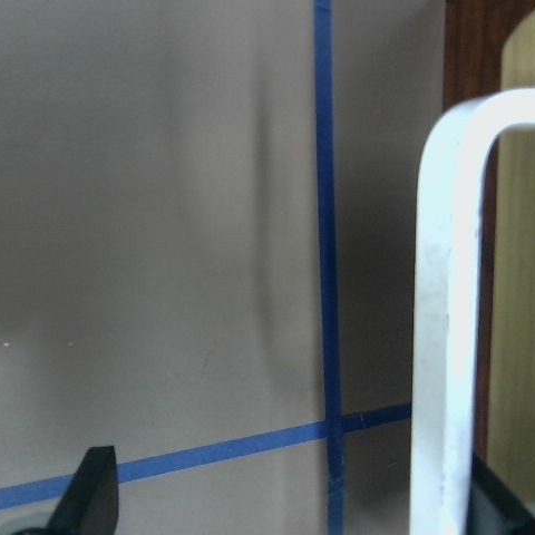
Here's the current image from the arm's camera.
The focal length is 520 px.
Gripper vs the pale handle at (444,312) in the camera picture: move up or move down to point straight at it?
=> up
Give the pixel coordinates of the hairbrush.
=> I don't see the hairbrush anywhere in the frame.
